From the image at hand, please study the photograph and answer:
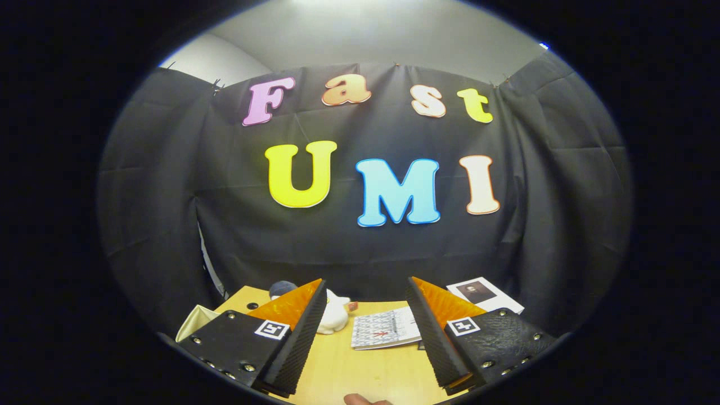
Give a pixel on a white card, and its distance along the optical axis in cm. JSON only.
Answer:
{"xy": [484, 294], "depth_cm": 44.8}

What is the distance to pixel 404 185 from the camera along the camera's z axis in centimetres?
74.7

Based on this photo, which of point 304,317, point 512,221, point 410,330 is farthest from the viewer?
point 512,221

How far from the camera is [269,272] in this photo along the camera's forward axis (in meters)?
0.772

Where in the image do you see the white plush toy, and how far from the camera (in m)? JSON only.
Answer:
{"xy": [334, 314], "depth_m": 0.468}

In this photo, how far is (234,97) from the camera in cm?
71.6

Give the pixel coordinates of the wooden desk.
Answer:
(360, 373)

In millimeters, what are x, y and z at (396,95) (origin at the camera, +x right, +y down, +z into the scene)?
(154, -640, 726)

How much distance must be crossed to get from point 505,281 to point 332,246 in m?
0.942

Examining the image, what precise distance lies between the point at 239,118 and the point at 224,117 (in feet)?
0.505

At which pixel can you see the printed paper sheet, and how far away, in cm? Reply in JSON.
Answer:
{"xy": [385, 329], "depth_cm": 43.4}

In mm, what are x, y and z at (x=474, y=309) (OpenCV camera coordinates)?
(66, 69, 81)

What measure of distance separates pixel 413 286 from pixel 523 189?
0.902 m

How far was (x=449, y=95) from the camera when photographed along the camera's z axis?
709 mm

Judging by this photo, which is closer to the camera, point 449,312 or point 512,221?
point 449,312

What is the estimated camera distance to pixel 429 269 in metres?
0.748

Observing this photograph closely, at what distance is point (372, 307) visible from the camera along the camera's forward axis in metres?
0.623

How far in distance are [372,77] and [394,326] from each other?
1220 millimetres

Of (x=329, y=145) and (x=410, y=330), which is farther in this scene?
(x=329, y=145)

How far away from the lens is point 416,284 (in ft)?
0.420

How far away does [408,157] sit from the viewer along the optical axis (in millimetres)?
745
